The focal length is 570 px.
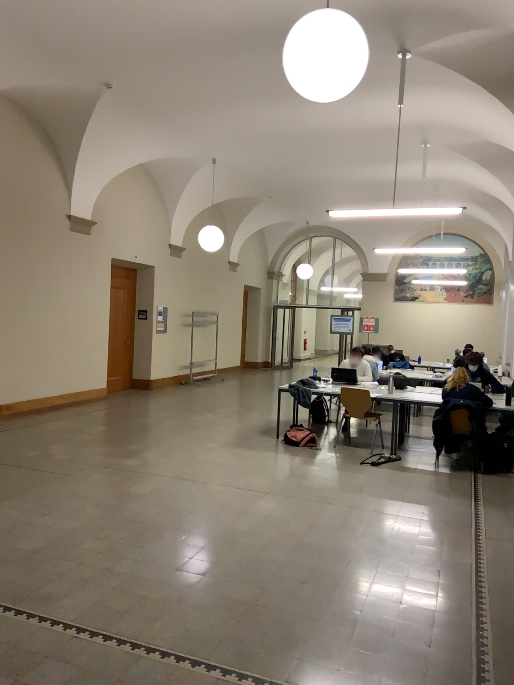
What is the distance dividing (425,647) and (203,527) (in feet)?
6.40

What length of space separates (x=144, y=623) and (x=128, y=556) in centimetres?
84

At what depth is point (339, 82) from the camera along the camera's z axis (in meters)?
3.22

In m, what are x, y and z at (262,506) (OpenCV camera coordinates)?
(0.06, 1.48, 4.93)

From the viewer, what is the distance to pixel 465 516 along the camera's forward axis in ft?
15.9

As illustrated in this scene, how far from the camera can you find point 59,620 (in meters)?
2.99

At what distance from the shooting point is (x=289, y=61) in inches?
124

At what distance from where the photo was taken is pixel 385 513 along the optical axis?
4.84 m

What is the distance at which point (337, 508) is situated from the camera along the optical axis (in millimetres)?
4926

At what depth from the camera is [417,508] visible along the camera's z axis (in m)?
4.98

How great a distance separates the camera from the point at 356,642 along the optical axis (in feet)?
9.65

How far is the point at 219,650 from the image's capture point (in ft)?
9.20

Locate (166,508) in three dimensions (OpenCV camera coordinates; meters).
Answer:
(-0.75, 1.45, 4.75)

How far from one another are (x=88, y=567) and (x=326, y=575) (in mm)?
1523

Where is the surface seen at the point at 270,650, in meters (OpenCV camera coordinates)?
(0.07, 1.57, 2.82)
